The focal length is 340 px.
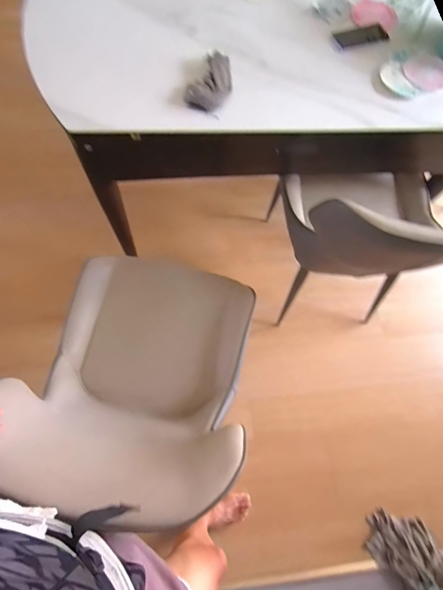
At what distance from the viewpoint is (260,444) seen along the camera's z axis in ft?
4.013

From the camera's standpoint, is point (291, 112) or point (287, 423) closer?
point (291, 112)

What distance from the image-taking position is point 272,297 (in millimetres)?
1431

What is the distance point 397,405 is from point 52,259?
148.0cm

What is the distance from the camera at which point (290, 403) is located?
126.0 centimetres

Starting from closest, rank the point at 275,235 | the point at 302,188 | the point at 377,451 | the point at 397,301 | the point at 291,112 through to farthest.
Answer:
the point at 291,112, the point at 302,188, the point at 377,451, the point at 397,301, the point at 275,235

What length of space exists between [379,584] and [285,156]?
1.340 m

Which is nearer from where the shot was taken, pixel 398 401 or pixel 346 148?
pixel 346 148

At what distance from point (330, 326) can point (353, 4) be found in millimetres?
1032

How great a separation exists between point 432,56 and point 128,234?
36.88 inches

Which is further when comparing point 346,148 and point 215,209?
point 215,209

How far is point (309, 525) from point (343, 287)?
887mm

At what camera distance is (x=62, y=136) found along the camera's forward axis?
183.3 cm

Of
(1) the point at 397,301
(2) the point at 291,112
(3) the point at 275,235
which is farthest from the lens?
(3) the point at 275,235

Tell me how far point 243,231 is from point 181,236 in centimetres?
28.2

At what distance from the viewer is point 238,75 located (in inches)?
32.75

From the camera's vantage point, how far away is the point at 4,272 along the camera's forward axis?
1389 millimetres

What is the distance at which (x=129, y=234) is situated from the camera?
1043 mm

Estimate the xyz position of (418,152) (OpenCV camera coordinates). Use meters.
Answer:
(0.509, -0.370, 0.888)

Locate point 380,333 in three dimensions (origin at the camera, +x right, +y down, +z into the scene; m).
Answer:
(0.631, 0.151, 1.362)

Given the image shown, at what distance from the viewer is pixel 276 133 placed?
80.4cm

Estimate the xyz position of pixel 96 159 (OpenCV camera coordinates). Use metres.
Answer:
(-0.302, -0.327, 0.827)

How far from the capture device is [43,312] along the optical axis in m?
1.381
